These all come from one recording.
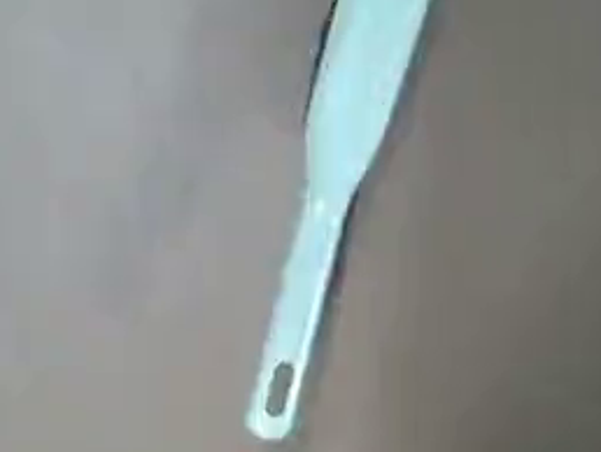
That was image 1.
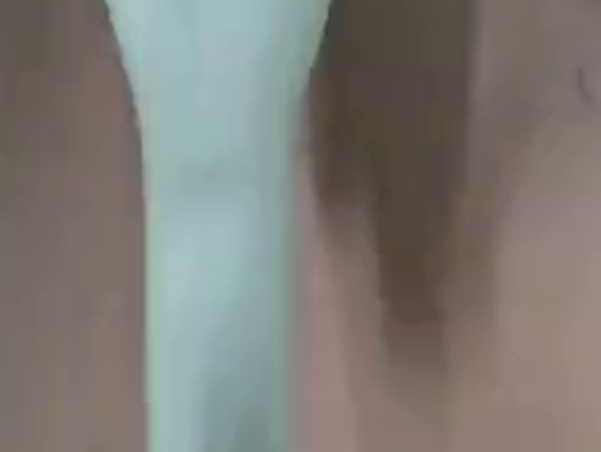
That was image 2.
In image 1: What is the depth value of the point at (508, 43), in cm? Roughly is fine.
~46 cm
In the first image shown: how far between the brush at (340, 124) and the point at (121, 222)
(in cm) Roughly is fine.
~14 cm
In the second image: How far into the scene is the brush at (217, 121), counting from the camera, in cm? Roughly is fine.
~14 cm
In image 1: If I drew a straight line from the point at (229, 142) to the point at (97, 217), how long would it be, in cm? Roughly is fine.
~8 cm
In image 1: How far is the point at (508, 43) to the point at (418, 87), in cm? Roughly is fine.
~5 cm
